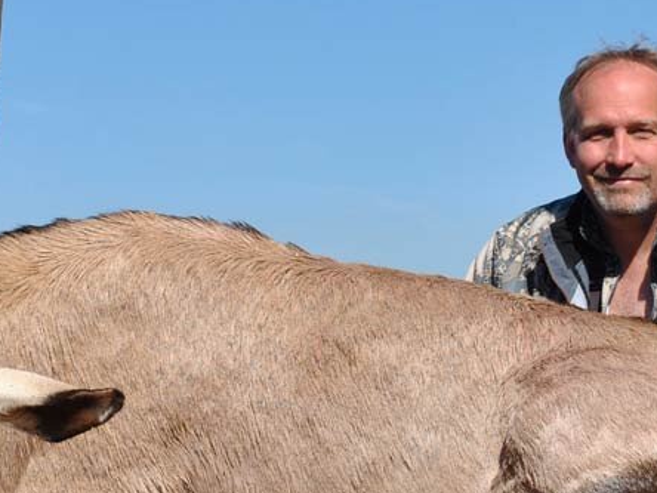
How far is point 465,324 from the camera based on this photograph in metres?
5.71

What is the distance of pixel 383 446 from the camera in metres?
5.50

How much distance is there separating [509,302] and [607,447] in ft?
2.56

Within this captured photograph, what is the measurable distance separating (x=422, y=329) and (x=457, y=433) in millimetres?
419

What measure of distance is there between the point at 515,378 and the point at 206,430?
1087 mm

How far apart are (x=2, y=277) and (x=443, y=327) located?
170 centimetres

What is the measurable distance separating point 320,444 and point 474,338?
0.66m

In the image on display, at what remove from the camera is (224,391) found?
5644 mm

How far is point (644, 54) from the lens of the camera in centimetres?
727

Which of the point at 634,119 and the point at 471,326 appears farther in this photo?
the point at 634,119

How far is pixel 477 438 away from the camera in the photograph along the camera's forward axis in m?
5.45

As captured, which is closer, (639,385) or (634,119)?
(639,385)

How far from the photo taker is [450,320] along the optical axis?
5717mm

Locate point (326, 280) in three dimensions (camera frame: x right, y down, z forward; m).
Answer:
(-0.01, 0.13, 5.94)

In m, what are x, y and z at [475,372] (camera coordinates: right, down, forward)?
(0.51, 0.43, 5.56)

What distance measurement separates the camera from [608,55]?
7248mm

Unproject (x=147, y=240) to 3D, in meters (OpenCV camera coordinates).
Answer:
(-0.70, -0.02, 6.17)

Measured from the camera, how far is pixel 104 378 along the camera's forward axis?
573cm

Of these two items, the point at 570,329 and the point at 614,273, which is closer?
the point at 570,329

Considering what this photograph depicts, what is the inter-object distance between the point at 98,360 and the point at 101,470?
0.39 meters

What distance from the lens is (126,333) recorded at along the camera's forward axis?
580cm
